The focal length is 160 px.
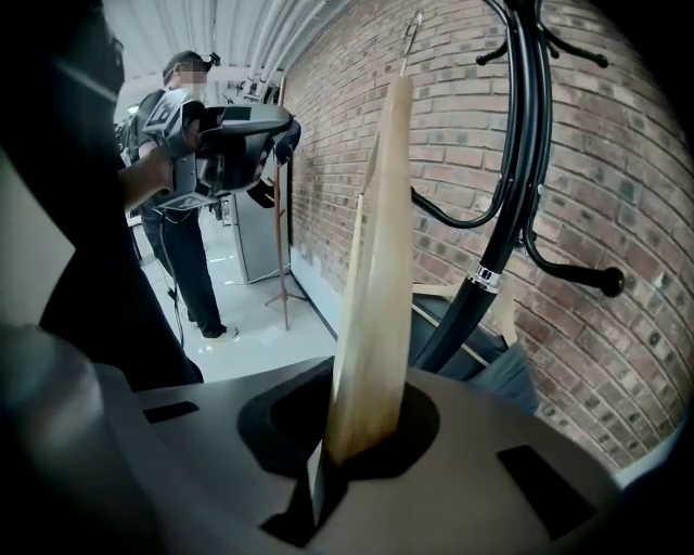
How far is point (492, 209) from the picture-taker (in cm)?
14.9

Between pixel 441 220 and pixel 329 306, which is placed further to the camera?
pixel 329 306

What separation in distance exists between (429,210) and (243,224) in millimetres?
1614

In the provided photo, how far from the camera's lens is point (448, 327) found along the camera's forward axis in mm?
223

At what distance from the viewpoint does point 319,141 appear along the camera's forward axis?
0.929 meters

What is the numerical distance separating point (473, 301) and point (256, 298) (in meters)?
1.674

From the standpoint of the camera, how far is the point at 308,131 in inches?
40.05

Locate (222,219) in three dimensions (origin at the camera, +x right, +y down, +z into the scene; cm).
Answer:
(-304.7, -136.5, 334.4)

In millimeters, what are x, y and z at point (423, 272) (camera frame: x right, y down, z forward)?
(278, -9, 567)

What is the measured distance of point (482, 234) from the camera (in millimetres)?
375

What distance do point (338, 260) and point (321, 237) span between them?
25.9 cm

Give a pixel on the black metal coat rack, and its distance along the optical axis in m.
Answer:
[486, 276], 0.169 m

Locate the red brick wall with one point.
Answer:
[635,141]

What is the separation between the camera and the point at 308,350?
43.52 inches

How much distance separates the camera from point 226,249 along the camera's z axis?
2247mm

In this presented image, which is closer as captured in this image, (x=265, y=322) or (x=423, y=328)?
(x=423, y=328)

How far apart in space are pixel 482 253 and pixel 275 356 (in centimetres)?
125.5

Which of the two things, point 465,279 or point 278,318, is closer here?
point 465,279

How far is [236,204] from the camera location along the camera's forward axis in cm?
121.9
